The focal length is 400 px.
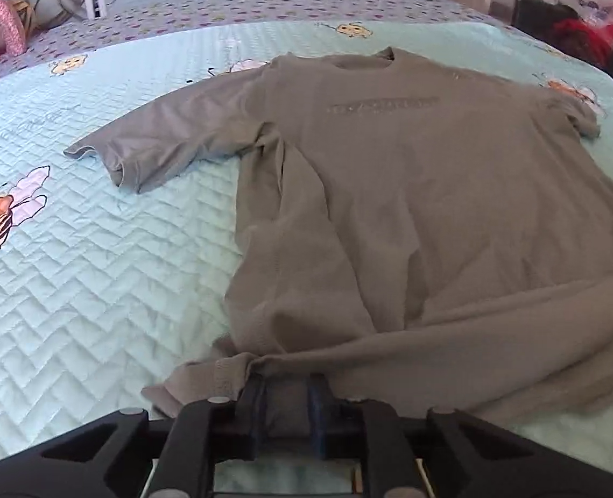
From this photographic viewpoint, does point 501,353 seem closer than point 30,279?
Yes

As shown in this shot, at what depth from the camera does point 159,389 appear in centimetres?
16.8

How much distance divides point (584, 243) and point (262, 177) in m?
0.251

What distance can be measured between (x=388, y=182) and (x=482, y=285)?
0.358 feet

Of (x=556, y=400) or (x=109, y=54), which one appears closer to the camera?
(x=556, y=400)

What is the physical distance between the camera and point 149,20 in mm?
923

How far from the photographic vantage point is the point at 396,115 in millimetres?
384

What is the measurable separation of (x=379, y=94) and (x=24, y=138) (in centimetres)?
44.1

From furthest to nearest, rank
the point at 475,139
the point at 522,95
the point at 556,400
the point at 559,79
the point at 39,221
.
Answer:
the point at 559,79, the point at 522,95, the point at 475,139, the point at 39,221, the point at 556,400

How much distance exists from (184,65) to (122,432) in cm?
59.1

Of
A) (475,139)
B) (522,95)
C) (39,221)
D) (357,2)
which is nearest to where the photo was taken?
(39,221)

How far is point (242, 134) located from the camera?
0.330 m

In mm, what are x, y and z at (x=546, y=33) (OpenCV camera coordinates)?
(1081, -992, 1369)

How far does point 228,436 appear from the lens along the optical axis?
8.8cm

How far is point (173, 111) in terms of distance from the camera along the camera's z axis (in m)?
0.406

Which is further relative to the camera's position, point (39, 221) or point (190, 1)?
point (190, 1)

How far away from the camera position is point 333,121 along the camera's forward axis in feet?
1.203

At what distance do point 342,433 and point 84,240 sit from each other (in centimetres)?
24.7

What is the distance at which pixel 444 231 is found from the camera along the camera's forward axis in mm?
248

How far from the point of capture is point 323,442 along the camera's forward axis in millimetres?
91

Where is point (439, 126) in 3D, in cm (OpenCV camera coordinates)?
(13.0, -12.2, 36.6)

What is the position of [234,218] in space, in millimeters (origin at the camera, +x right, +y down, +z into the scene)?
(-49, -22, 273)

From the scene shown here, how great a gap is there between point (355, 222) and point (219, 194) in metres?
0.108
